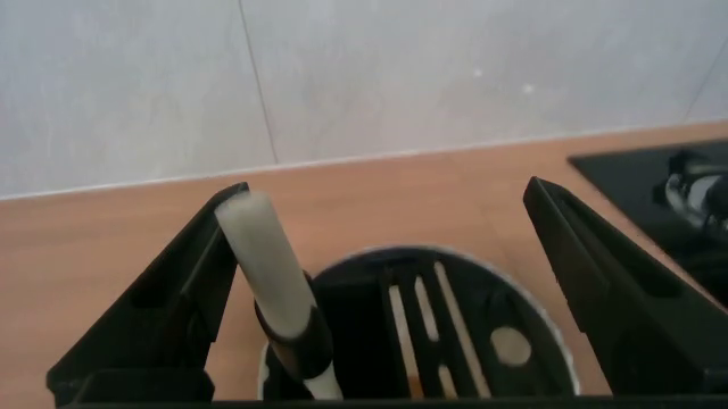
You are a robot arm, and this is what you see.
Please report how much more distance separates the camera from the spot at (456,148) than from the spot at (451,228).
7.7 inches
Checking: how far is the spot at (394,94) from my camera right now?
25.7 inches
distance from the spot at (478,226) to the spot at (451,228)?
1.6 inches
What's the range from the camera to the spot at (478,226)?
21.3 inches
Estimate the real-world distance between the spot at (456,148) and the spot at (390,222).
10.8 inches
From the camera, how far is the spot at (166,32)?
21.2 inches
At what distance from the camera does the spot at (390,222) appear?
21.5 inches
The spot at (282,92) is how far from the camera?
24.4 inches
